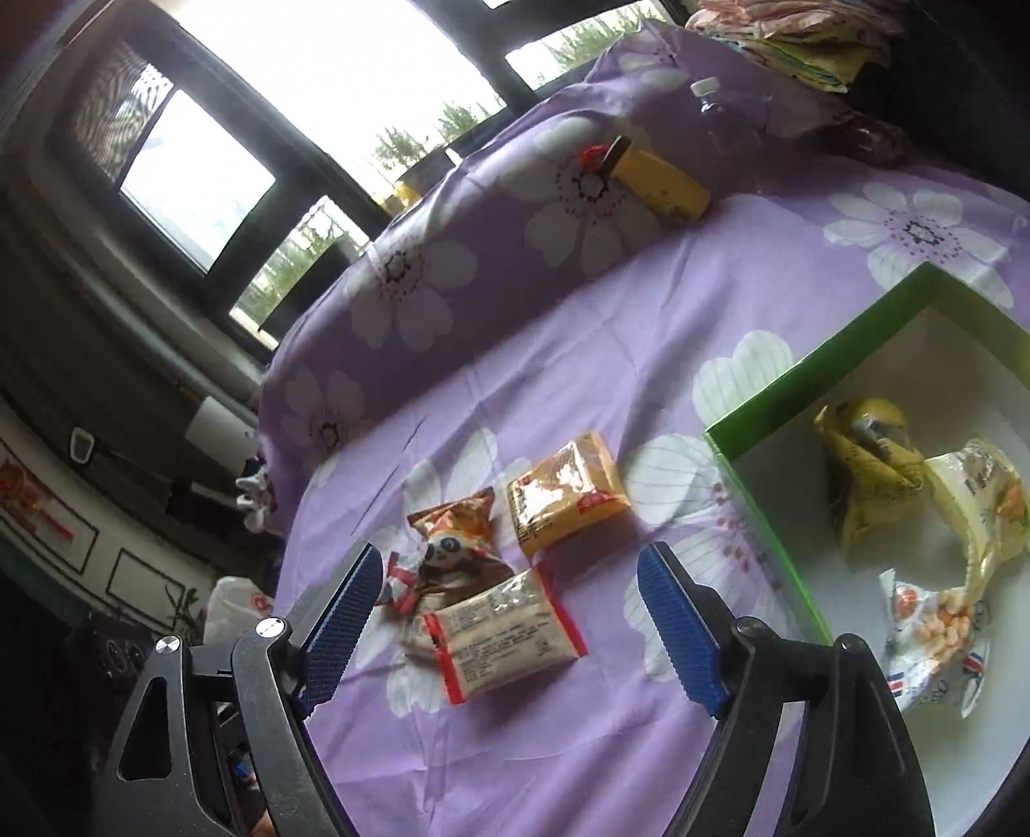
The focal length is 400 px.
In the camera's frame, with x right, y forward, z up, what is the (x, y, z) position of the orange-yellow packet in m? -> (0.034, 0.268, -0.035)
